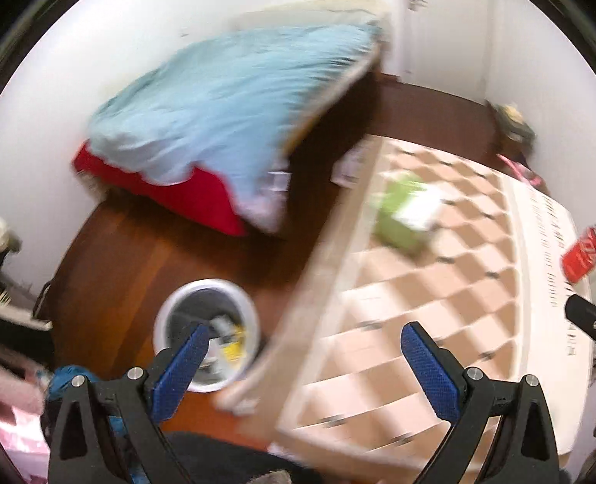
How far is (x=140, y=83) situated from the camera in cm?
112.2

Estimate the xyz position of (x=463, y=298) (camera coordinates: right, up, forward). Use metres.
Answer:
(0.218, -0.072, 0.249)

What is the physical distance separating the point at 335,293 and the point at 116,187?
177.8cm

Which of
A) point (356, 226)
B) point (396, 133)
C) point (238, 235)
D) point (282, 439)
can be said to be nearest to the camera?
point (282, 439)

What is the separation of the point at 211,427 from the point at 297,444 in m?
0.565

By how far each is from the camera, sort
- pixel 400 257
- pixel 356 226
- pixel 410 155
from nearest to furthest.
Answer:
pixel 400 257, pixel 356 226, pixel 410 155

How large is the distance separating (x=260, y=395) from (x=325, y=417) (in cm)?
7.9

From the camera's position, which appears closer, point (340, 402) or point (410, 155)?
point (340, 402)

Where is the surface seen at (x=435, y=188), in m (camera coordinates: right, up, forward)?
(0.245, 0.098, 0.364)

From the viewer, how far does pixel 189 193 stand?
0.737 meters

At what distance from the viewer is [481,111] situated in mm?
1450

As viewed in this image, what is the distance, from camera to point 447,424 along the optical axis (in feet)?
0.543

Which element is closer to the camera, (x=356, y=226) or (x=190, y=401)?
(x=356, y=226)

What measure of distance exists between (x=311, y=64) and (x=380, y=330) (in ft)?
2.604

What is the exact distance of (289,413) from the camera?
0.689 feet

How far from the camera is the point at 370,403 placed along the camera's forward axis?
0.203m

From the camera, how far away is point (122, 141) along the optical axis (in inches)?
24.68

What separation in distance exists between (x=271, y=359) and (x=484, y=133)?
1973 millimetres

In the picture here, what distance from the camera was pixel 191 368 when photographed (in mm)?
83

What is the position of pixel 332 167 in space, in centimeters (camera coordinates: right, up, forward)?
(16.5, 36.1, 110.1)

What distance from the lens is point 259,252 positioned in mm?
883

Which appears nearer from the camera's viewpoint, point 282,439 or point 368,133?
point 282,439

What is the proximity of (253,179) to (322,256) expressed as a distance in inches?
10.45
